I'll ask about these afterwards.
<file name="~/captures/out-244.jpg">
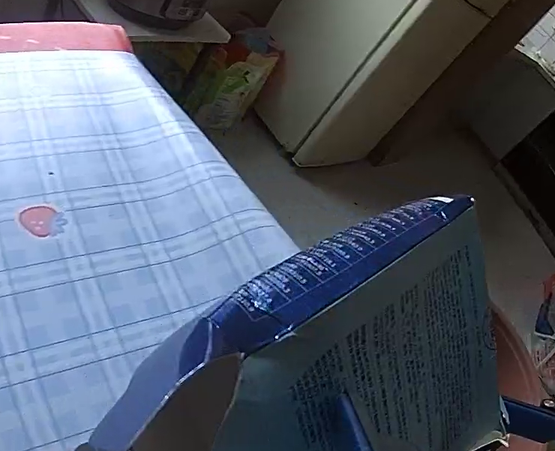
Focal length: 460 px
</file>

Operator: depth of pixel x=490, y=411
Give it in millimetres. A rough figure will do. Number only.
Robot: 185
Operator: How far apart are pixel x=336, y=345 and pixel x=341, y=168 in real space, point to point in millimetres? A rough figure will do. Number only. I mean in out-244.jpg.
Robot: 1782
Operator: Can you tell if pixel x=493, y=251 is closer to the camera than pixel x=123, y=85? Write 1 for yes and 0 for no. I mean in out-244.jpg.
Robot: 0
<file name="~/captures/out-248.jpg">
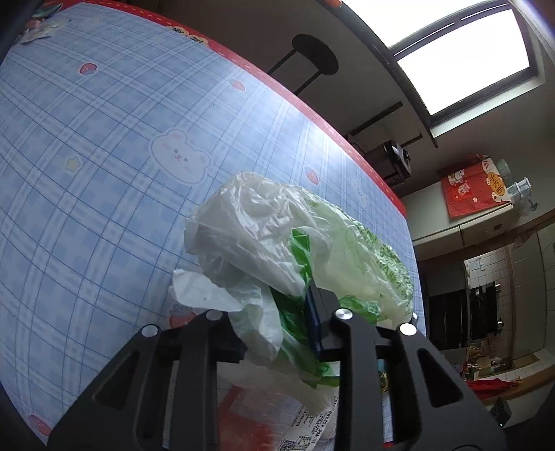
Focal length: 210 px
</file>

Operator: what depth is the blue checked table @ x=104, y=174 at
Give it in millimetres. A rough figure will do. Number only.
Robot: 131
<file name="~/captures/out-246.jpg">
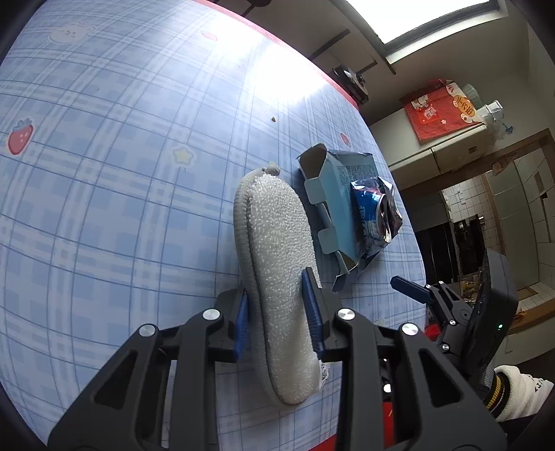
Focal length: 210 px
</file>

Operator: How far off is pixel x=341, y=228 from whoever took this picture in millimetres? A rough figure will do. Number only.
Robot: 165
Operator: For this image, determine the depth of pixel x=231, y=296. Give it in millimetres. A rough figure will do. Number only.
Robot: 90
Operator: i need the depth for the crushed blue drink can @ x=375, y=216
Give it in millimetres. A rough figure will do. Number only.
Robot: 171
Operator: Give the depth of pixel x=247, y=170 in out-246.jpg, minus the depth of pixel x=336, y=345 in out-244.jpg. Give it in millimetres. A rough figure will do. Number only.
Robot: 36
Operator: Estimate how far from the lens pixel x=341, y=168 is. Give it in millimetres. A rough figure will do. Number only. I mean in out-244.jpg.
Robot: 1864
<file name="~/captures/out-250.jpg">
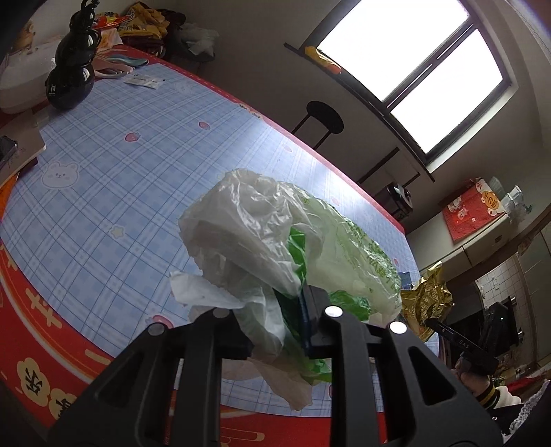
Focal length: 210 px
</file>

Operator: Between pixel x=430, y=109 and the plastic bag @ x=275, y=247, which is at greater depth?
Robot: pixel x=430, y=109
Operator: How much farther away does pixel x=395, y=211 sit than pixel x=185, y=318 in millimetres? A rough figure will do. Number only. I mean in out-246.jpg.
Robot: 126
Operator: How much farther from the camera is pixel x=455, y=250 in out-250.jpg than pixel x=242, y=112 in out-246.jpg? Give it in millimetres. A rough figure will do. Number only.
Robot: 1068
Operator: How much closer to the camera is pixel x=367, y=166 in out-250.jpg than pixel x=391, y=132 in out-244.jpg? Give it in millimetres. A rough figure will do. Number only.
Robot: 430
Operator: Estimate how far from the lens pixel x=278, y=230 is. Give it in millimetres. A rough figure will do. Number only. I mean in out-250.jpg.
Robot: 101
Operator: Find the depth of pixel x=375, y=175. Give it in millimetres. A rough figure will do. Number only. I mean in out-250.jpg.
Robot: 1514
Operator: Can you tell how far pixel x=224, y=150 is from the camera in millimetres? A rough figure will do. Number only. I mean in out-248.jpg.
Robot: 221
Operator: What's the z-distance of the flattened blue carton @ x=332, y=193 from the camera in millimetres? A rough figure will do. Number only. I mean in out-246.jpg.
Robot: 164
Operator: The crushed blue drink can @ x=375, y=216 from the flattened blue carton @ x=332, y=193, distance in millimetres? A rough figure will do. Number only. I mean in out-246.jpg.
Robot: 44
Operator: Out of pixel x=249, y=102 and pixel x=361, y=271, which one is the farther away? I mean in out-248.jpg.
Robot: pixel x=249, y=102
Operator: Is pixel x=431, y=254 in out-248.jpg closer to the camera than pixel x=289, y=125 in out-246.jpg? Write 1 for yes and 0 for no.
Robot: 0
